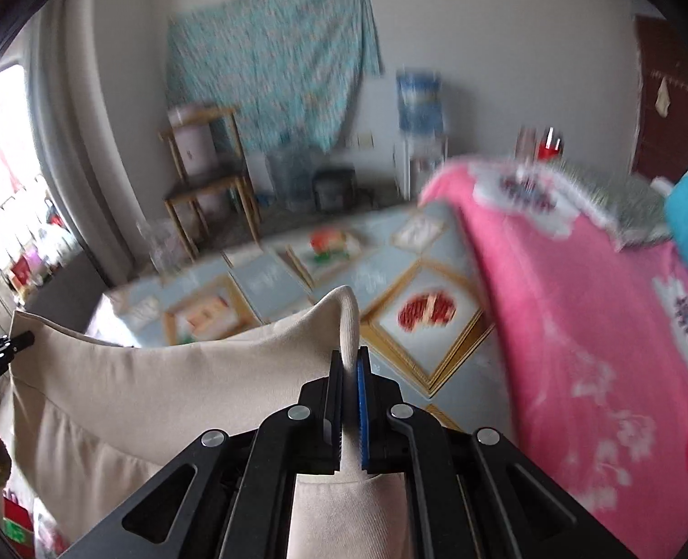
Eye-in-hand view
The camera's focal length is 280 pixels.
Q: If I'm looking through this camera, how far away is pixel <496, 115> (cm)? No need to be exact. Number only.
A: 137
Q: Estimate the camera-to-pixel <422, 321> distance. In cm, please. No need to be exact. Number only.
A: 28
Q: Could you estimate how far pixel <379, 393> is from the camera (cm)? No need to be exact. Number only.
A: 9
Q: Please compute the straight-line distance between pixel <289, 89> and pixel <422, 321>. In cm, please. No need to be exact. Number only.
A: 165
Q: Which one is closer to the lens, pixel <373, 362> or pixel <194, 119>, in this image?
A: pixel <373, 362>
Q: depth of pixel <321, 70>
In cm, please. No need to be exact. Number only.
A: 129
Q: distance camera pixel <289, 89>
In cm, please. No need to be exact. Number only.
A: 136
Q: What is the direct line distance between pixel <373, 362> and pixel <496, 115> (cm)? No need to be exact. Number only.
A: 185
